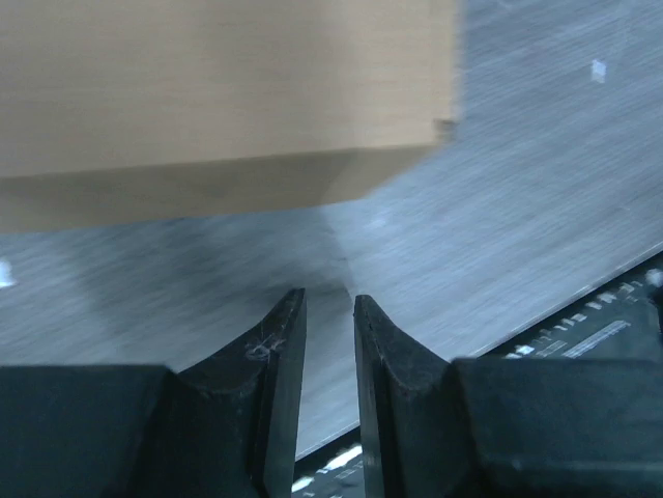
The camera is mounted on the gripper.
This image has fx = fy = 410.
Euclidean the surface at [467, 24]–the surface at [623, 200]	113 mm
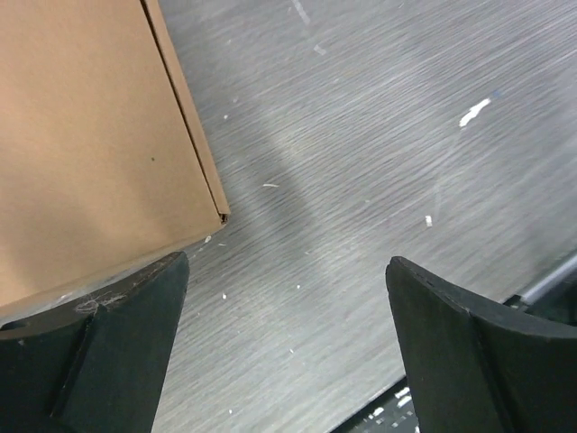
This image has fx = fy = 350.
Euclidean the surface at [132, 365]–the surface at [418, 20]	272 mm
